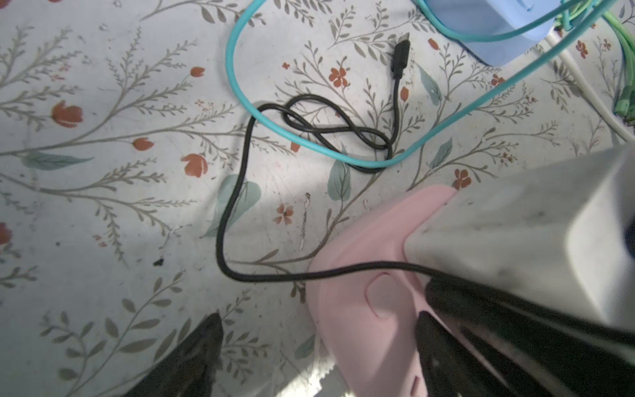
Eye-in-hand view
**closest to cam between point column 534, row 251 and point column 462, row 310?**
point column 534, row 251

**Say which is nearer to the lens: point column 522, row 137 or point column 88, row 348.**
point column 88, row 348

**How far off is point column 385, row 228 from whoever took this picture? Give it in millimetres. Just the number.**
102

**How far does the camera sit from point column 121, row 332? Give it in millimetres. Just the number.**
95

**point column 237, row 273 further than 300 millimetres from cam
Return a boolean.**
False

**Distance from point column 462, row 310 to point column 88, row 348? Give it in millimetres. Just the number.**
145

